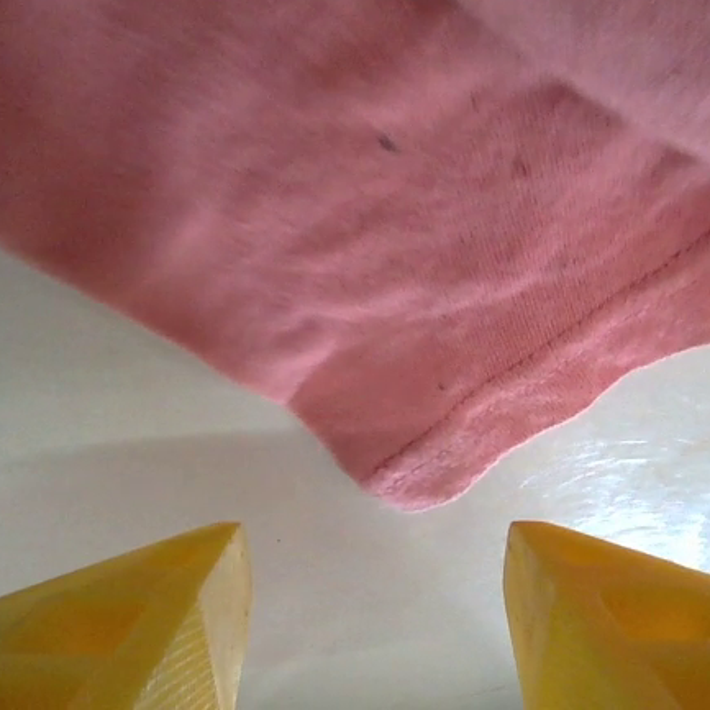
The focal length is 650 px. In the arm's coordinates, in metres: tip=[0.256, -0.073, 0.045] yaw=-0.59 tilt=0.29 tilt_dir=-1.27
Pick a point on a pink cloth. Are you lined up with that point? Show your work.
Pink cloth: at (400, 169)
Going straight down, the gripper lands at: (344, 435)
Error right in the picture ≈ 0.010 m
Error up in the picture ≈ 0.049 m
Picture right, in the arm's axes = (cos(yaw), sin(yaw)) = (cos(-0.59), sin(-0.59)) = (0.831, -0.556)
Picture up, in the arm's axes = (-sin(yaw), cos(yaw)) = (0.556, 0.831)
Move = error right · picture right + error up · picture up = 0.010 · (0.831, -0.556) + 0.049 · (0.556, 0.831) = (0.036, 0.035) m
New position = tip + move = (0.256, -0.073) + (0.036, 0.035) = (0.292, -0.038) m
Length of the move = √(0.036² + 0.035²) = 0.050 m
Lined up (within 0.02 m)? 0.050 ≥ 0.02, so no
